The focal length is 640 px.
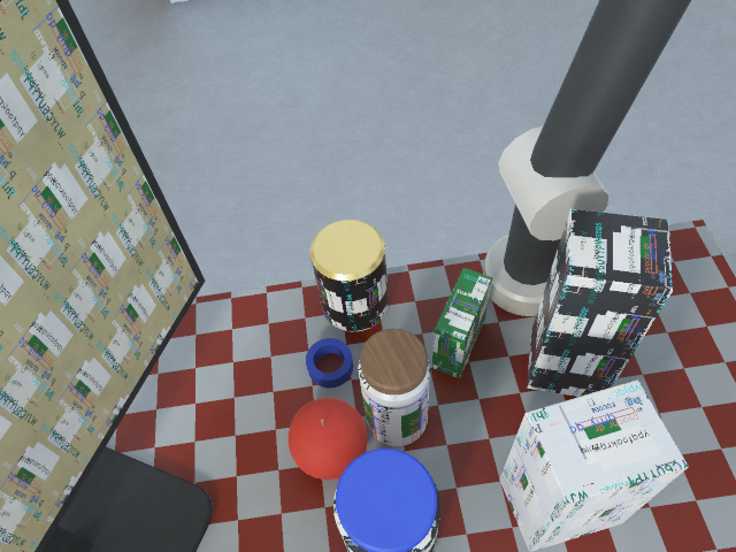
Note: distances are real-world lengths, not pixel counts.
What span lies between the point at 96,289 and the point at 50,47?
176mm

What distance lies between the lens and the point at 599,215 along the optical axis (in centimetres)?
51.2

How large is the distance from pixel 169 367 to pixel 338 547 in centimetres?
26.2

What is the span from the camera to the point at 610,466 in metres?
0.442

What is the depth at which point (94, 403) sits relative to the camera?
505mm

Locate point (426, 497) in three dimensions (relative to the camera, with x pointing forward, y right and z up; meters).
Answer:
(0.468, 0.042, -0.161)

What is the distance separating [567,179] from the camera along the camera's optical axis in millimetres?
542

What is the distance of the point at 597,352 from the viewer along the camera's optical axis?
0.565m

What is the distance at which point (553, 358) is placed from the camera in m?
0.589

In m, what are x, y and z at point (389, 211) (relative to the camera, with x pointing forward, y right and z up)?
(1.604, 0.052, 0.162)

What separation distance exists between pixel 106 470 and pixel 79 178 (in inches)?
12.92

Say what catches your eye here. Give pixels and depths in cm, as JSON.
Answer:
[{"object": "jar", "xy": [386, 504], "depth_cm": 46.7}, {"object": "box", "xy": [460, 322], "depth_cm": 60.2}]

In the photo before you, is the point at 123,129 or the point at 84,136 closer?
the point at 84,136

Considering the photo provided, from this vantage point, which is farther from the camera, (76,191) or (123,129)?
(123,129)

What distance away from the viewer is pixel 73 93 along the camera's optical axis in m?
0.395

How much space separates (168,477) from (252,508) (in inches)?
3.45

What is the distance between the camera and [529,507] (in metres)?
0.526
